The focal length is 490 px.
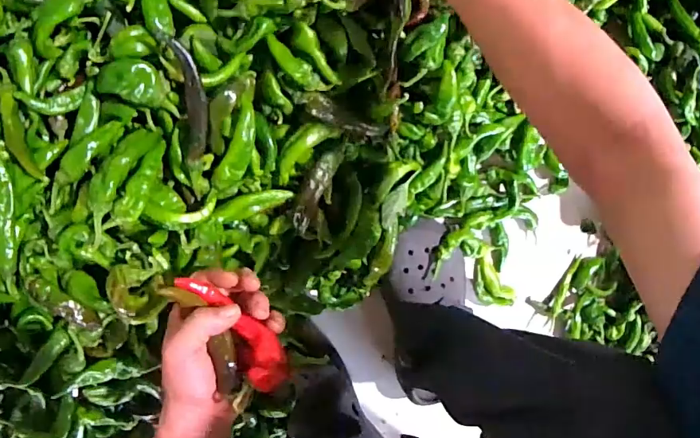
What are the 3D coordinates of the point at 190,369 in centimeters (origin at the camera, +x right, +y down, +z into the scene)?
(-11.9, 11.8, 34.8)

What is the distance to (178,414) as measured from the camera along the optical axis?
1.144 ft

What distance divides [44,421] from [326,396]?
1.090 ft

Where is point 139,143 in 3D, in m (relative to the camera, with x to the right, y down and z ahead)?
(-0.183, -0.064, 0.396)

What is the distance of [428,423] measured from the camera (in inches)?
27.52

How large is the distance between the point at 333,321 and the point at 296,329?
4.8 centimetres

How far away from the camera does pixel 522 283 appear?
662mm

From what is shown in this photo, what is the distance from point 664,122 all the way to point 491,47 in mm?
136

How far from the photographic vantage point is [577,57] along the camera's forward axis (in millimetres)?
281

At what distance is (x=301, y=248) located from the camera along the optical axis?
21.59 inches

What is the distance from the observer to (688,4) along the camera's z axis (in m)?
0.441

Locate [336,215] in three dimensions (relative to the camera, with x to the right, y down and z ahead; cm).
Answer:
(-1.4, -0.3, 52.1)

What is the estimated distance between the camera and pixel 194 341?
34.6 centimetres

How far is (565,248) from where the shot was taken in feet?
2.178

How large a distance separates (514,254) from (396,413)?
0.937 feet

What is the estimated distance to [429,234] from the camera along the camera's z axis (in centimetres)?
58.5
